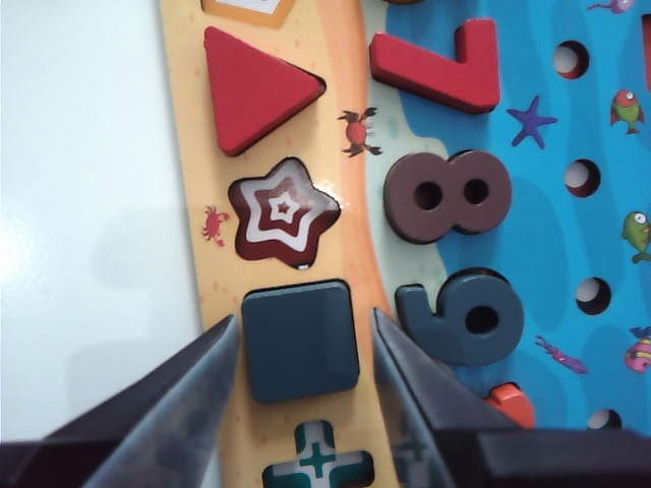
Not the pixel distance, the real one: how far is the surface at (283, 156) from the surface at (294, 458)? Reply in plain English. Roughly 97 mm.
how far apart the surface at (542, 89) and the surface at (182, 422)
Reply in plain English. They're about 144 mm apart.
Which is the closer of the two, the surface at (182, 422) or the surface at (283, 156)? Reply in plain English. Going with the surface at (182, 422).
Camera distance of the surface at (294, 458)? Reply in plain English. 150 mm, roughly.
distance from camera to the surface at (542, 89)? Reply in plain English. It's roughly 152 mm from the lens.
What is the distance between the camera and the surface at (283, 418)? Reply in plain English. I'd estimate 148 mm.
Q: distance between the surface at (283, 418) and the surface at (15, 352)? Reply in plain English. Approximately 84 mm.
